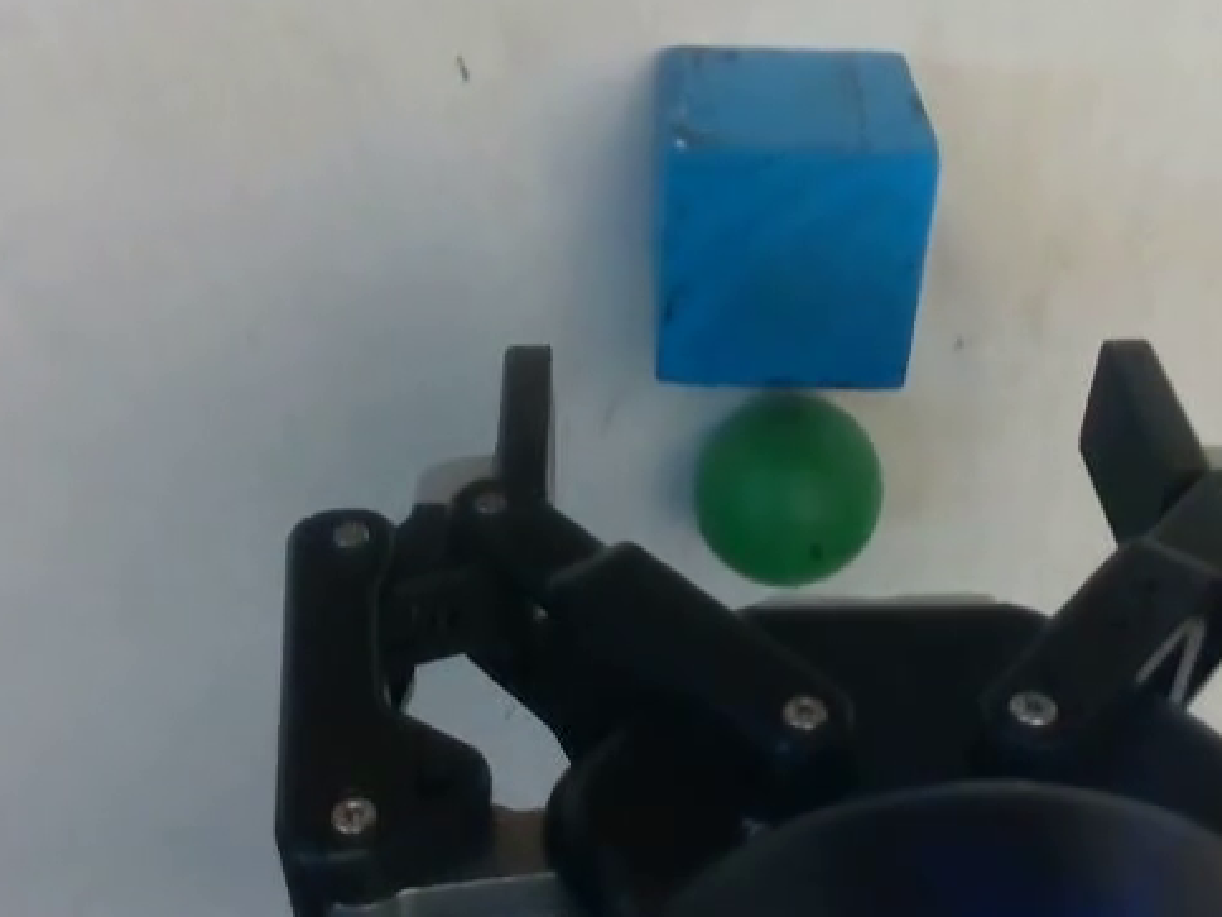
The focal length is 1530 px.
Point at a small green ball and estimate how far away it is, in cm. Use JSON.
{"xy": [788, 486], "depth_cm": 33.2}
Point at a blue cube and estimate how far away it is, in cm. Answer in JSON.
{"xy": [794, 218], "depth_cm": 27.3}
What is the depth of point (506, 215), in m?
0.33
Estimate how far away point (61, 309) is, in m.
0.34
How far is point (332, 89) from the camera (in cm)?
31.3
